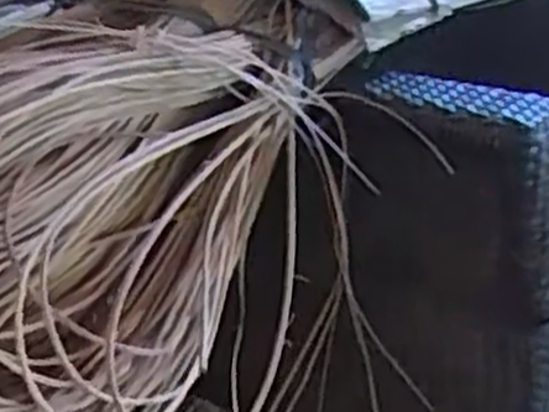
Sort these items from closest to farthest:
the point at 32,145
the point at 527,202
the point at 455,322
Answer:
the point at 32,145 < the point at 527,202 < the point at 455,322

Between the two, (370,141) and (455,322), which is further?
(455,322)

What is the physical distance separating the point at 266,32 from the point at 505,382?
0.385 meters

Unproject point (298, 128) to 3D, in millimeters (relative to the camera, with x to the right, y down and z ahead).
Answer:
(18, -62, 752)

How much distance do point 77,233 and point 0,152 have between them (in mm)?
94

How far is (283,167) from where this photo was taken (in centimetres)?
80.2

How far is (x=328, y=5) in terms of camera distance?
0.833 metres

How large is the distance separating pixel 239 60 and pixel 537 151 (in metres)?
0.232

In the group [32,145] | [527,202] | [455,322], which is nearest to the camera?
[32,145]

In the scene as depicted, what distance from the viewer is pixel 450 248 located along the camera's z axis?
84.6 centimetres

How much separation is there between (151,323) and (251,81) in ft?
0.690

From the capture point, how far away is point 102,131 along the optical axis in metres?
0.677

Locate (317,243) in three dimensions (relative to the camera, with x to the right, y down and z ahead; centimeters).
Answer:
(3.6, 3.2, 85.0)

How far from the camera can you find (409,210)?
851 millimetres

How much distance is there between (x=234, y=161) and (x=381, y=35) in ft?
0.708

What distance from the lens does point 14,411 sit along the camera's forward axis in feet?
1.900

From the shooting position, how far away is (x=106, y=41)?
701mm

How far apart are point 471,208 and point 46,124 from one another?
36.0cm

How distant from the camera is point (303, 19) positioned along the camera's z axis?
817mm

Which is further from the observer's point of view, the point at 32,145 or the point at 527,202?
the point at 527,202

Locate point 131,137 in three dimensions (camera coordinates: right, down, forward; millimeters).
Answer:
(-105, -50, 689)

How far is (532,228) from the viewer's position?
75.9 cm
